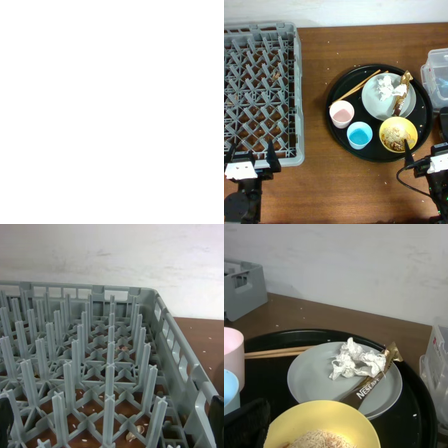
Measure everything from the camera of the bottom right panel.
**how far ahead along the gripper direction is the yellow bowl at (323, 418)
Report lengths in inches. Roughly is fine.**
4

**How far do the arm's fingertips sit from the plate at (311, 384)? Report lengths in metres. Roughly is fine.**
0.25

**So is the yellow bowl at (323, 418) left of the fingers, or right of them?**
left

